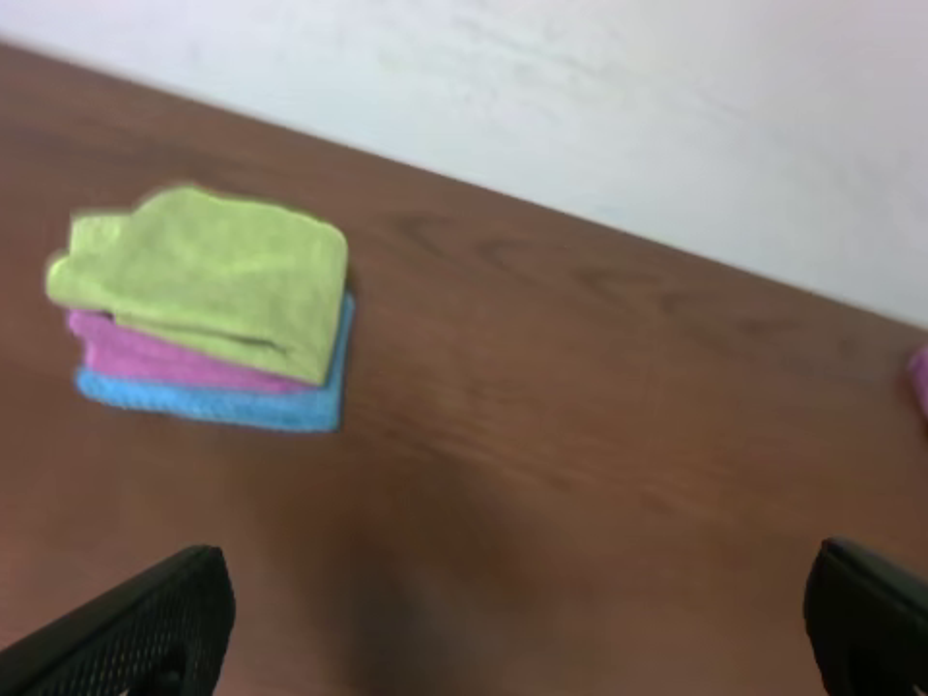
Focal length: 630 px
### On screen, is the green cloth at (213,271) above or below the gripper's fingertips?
above

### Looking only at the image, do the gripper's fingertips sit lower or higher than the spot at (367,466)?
lower

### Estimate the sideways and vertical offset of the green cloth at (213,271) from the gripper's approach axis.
left: 182 millimetres, down: 55 millimetres

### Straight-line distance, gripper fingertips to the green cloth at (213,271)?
approximately 352 millimetres

